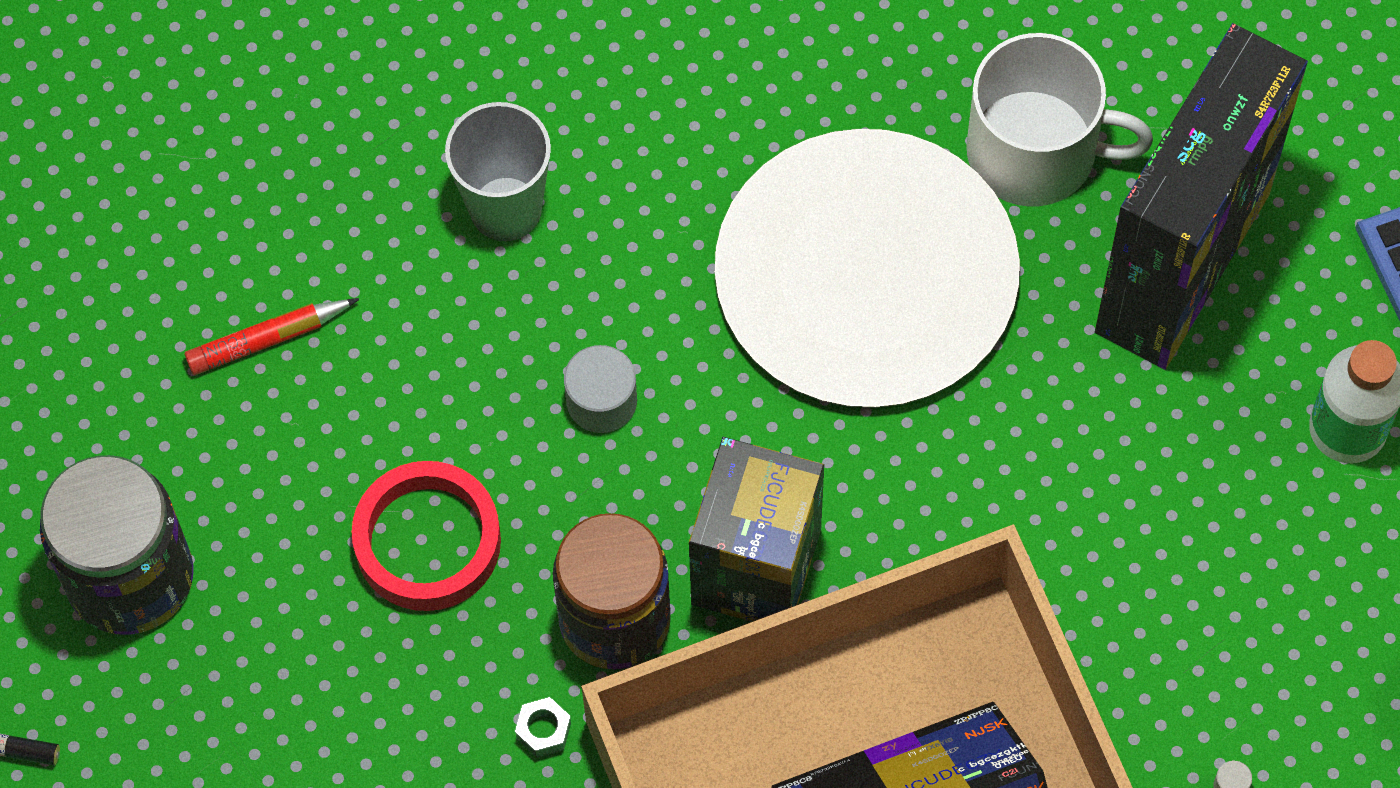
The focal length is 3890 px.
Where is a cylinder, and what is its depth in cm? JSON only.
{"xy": [600, 388], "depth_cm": 260.3}
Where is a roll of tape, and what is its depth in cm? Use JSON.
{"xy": [406, 484], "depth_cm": 260.5}
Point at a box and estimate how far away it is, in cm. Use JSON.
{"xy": [1198, 195], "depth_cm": 247.3}
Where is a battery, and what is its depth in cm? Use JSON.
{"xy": [29, 749], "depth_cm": 253.9}
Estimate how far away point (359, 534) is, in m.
2.58
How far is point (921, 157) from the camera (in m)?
2.69
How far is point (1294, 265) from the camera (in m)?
2.68
